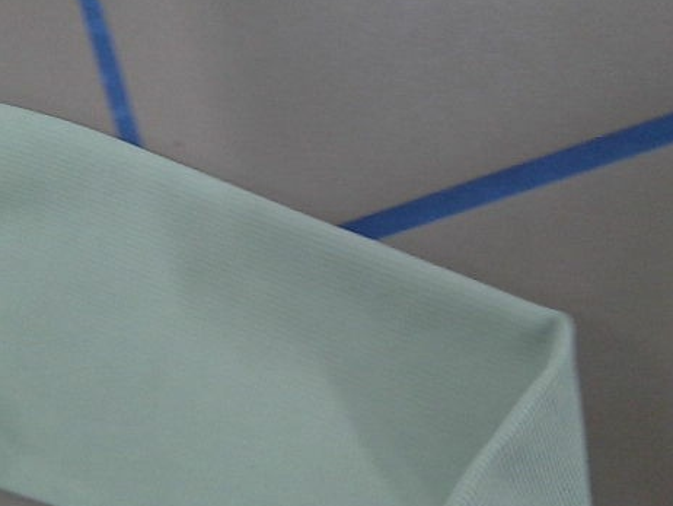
### Which has more distance from the camera: the folded cuff at column 514, row 503 or the spot at column 471, row 330?
the spot at column 471, row 330

### depth from camera for the spot at column 24, row 204
30cm

### Find the depth of the spot at column 251, row 95.
27cm

### At what distance from the camera does the spot at column 309, row 446 appear?
26cm

### The spot at column 429, row 388 — depth?
25cm

### Guess how far the spot at column 590, row 371 is from the lens.
24cm

### what's the real distance the spot at column 251, row 95 to the folded cuff at column 514, row 503
18cm

### Estimate depth: the spot at column 329, row 481.
26cm

